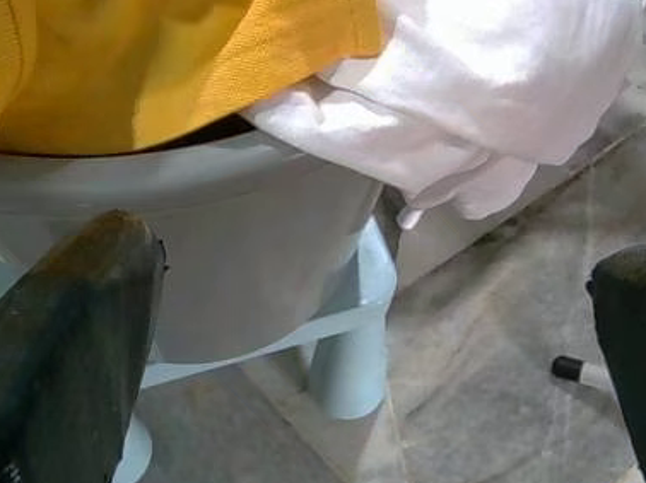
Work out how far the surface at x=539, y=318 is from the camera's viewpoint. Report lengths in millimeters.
845 mm
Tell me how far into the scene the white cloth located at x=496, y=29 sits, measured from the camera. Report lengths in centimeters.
22.5 cm
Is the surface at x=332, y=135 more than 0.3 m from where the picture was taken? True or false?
False
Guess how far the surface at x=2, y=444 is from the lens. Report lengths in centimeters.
5.9 cm
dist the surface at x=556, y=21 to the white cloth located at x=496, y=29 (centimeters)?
2.5 cm
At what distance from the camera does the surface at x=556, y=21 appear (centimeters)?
23.4 cm
